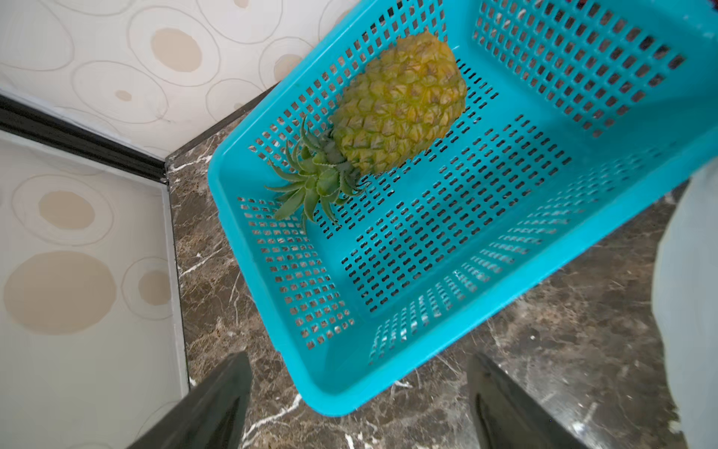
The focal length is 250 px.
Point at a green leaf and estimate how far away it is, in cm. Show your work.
Position in the image: (290, 188)
Edge pixels: (269, 190), (304, 185)
Apparent size = √((304 - 269)² + (190 - 185)²) = 35 px
Real size ≈ 3.8 cm
Depth = focal length × real size / apparent size = 250 × 3.8 / 35 = 27.1 cm
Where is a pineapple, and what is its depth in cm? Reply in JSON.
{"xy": [402, 103], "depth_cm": 21.8}
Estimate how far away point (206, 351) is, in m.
0.355
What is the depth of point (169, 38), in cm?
32.7
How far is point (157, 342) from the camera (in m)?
0.401
